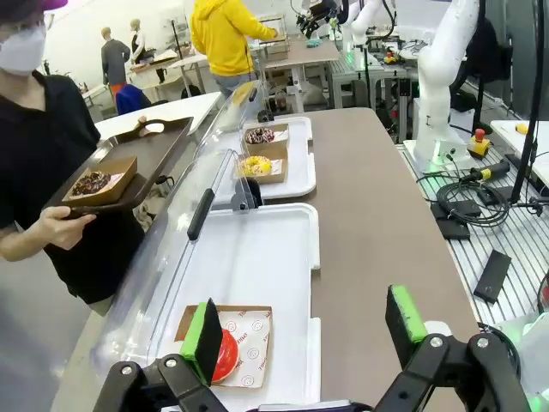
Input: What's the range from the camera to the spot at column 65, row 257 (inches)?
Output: 24.9
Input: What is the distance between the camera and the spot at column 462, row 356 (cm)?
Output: 8.3
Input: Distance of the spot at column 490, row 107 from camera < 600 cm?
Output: Yes.
